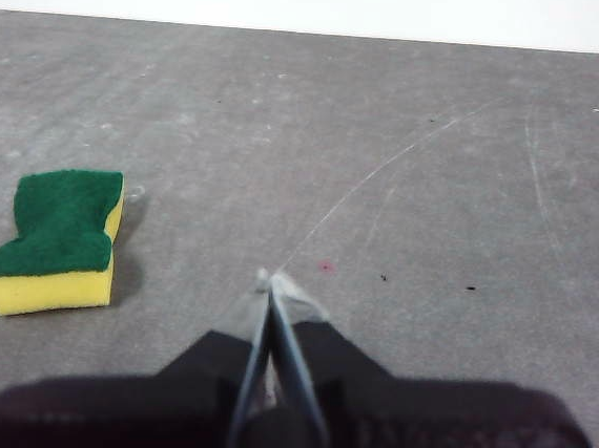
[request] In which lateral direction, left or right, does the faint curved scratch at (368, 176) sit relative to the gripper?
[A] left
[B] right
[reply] [B] right
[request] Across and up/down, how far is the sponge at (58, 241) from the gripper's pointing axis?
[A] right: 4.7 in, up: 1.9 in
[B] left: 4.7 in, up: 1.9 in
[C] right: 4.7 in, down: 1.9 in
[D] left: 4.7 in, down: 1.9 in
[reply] [D] left: 4.7 in, down: 1.9 in
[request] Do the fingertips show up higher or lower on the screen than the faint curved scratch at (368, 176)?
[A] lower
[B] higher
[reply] [A] lower
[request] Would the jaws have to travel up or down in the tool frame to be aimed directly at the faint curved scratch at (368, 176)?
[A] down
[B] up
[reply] [A] down
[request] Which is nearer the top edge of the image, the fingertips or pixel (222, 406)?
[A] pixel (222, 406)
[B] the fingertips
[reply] [B] the fingertips
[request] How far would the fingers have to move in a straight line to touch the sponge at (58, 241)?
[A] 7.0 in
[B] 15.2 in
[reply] [A] 7.0 in
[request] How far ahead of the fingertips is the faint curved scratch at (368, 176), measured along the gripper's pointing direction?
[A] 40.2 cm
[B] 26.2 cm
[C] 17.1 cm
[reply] [B] 26.2 cm
